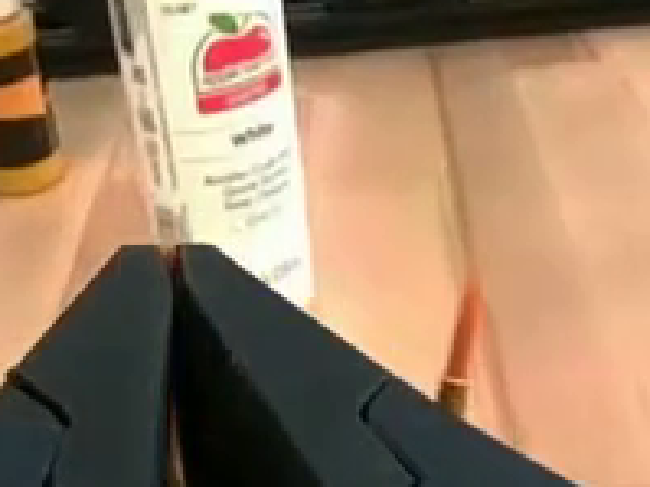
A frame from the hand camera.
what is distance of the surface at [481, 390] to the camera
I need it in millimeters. Roughly 322 millimeters from the viewpoint.
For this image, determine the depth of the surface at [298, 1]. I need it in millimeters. 561 millimeters.
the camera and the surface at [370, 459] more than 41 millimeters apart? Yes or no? yes
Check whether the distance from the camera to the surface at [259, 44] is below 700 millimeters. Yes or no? yes
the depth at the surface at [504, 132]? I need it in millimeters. 450 millimeters or so.
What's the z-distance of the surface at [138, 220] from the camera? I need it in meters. Somewhere near 0.413 meters.
